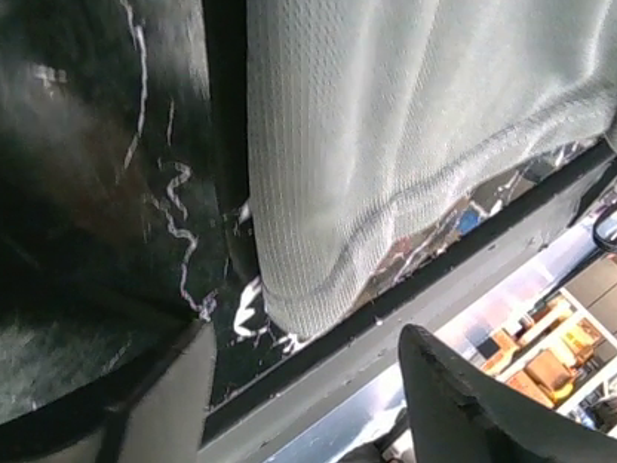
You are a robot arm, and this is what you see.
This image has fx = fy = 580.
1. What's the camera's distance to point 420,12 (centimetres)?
~10.5 centimetres
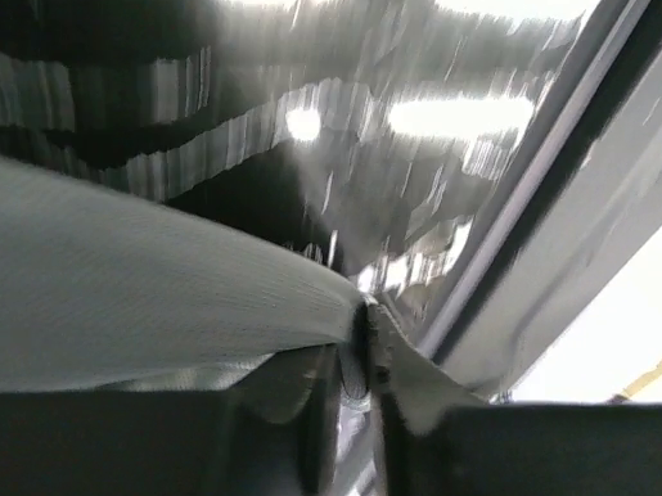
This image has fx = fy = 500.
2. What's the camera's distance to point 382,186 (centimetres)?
~15.6 centimetres
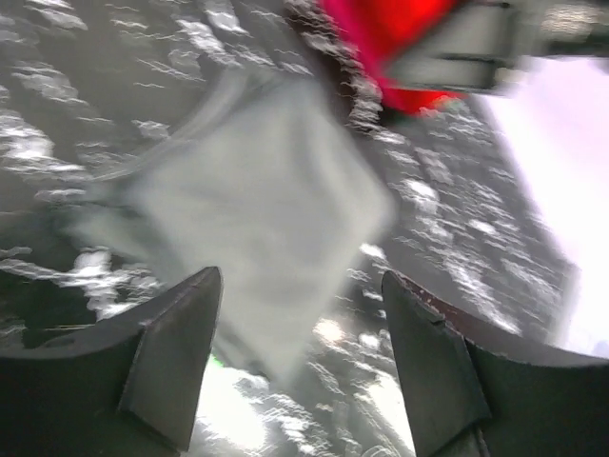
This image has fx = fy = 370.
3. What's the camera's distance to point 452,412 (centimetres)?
~8.2 centimetres
